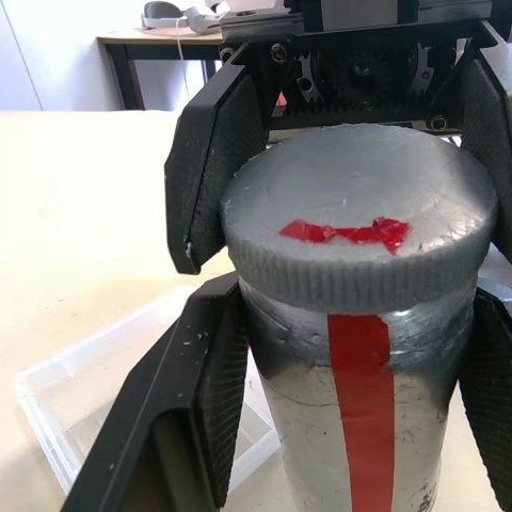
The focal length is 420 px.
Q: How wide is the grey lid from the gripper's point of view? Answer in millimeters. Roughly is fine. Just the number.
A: 42
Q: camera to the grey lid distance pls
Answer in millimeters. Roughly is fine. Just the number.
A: 73
